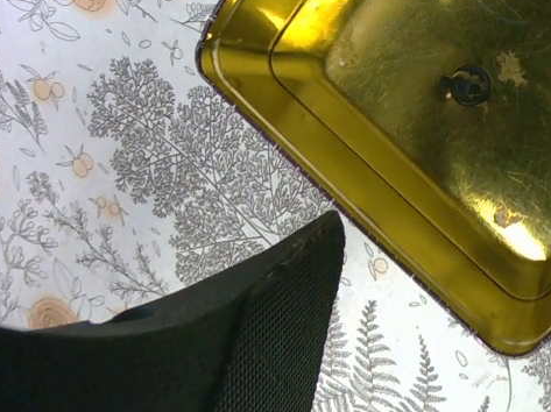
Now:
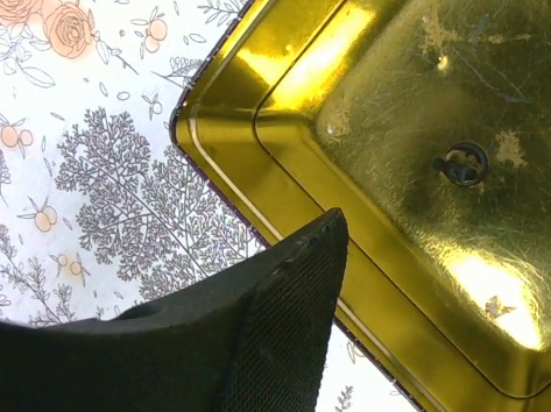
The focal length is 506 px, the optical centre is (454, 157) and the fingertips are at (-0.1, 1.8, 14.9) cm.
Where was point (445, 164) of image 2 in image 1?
[451, 81]
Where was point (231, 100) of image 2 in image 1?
[248, 37]
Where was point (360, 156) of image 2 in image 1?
[371, 85]
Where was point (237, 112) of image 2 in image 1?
[254, 47]
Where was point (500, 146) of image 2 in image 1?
[501, 66]
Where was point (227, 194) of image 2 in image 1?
[255, 123]
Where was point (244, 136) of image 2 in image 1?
[263, 70]
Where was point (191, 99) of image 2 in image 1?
[213, 33]
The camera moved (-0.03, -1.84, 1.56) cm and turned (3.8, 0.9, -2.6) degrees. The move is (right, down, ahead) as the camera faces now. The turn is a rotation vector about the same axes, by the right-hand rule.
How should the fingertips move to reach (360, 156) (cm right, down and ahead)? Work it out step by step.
Same point in image 1: (371, 85)
Lens distortion: small
Corrected for the turn = (371, 85) rotated by (-3.8, -0.9, 2.6) degrees = (366, 115)
Parallax in y = 115 - 156 = -41 px
Pixels from centre = 115 - 157 = -42 px
Depth = (focal length * move down - pixels from centre * move ahead) / parallax = (506 * (-1.84) - (-42) * 1.56) / (-41) = (-931.04 - (-65.52)) / (-41) = -865.52 / (-41) = 21.1 cm
Right of the camera = (x - centre x) * depth / focal length = (360 - 454) * 21.1 / 506 = -3.9 cm
Down from the camera = (y - centre y) * depth / focal length = (156 - 157) * 21.1 / 506 = 0.0 cm
Offset = (right, down, depth) - fingertips = (-3.9, 0.0, 21.1) - (-0.1, 1.8, 14.9) = (-3.8, -1.8, 6.2) cm
Would closing now pinch that exact spot? no
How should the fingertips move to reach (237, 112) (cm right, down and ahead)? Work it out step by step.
Same point in image 1: (254, 47)
Lens distortion: small
Corrected for the turn = (254, 47) rotated by (-3.8, -0.9, 2.6) degrees = (252, 72)
Parallax in y = 72 - 112 = -40 px
Pixels from centre = 72 - 157 = -85 px
Depth = (focal length * move down - pixels from centre * move ahead) / parallax = (506 * (-1.84) - (-85) * 1.56) / (-40) = (-931.04 - (-132.6)) / (-40) = -798.44 / (-40) = 20.0 cm
Right of the camera = (x - centre x) * depth / focal length = (237 - 454) * 20.0 / 506 = -8.6 cm
Down from the camera = (y - centre y) * depth / focal length = (112 - 157) * 20.0 / 506 = -1.8 cm
Offset = (right, down, depth) - fingertips = (-8.6, -1.8, 20.0) - (-0.1, 1.8, 14.9) = (-8.5, -3.6, 5.1) cm
Would closing now pinch that exact spot? no
